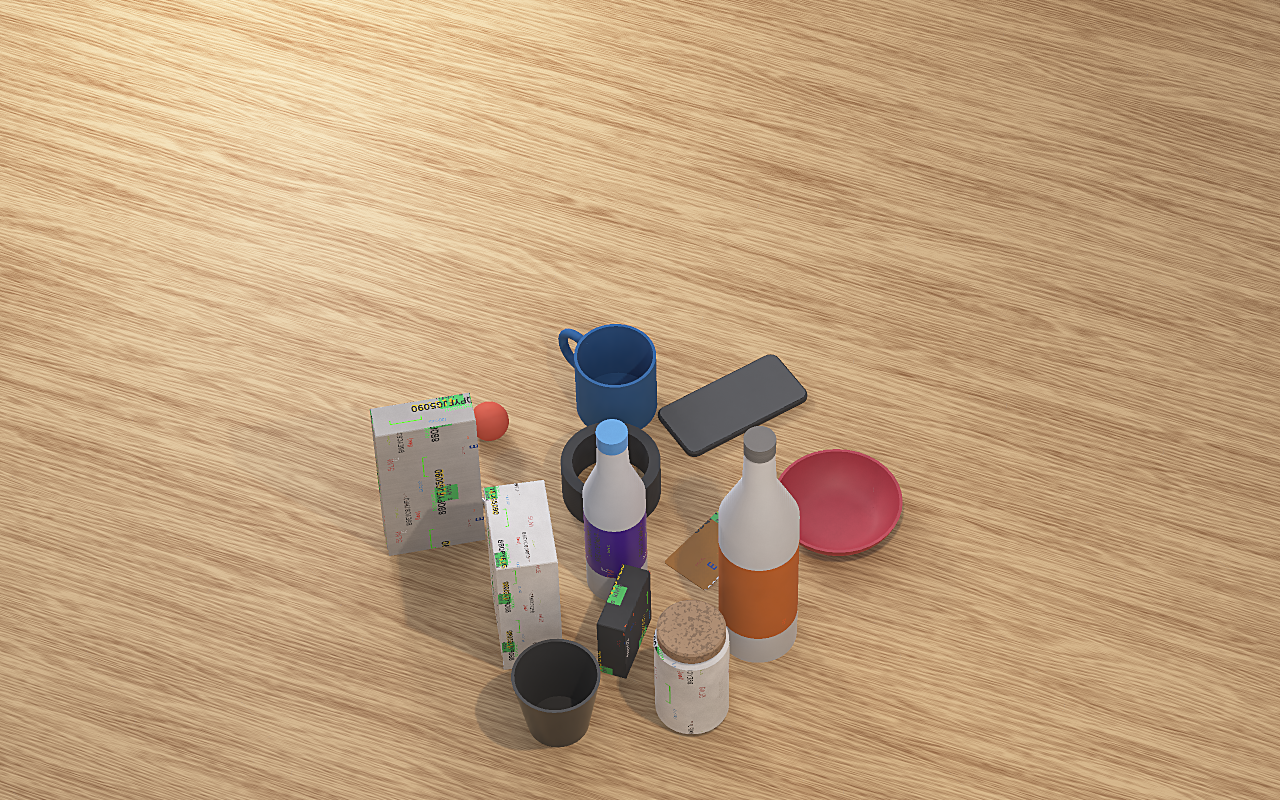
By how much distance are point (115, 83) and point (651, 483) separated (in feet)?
2.73

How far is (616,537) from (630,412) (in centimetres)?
22.0

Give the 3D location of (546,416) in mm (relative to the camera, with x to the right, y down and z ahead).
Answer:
(-95, 17, 3896)

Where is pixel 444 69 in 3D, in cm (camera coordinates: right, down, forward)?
(-21.3, -36.0, 420.0)

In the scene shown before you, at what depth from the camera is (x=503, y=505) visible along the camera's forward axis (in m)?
3.62

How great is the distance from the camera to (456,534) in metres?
3.78

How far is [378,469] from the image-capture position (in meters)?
3.69

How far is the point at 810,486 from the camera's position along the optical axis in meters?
3.82

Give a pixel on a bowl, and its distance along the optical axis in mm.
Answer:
(843, 501), 3817 mm

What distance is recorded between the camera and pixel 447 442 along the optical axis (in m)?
3.67

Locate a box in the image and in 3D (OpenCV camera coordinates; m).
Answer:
(624, 621), at (-0.015, 0.209, 3.638)

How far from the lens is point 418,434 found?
3.65 m

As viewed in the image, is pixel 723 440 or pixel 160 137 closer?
pixel 723 440

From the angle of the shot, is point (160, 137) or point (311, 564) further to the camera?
point (160, 137)

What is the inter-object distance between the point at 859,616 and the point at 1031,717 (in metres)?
0.20

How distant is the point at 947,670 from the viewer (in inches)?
145.40

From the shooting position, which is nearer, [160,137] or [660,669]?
[660,669]

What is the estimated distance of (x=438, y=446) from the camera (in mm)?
3671

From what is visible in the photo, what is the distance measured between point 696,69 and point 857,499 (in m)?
0.61
